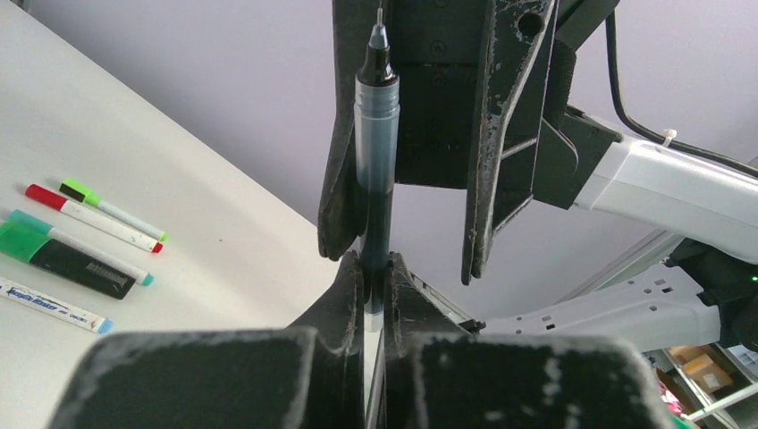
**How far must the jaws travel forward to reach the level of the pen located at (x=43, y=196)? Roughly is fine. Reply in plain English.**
16 centimetres more.

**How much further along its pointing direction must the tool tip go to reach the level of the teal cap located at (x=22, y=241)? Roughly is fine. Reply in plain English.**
10 centimetres ahead.

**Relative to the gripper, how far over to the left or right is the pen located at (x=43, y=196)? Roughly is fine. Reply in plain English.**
My estimate is 31 centimetres to the left.

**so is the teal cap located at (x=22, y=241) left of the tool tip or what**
yes

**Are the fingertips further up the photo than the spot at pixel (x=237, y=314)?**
Yes.

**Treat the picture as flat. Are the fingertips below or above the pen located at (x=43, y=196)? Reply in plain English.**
The fingertips appear below the pen located at (x=43, y=196) in the picture.

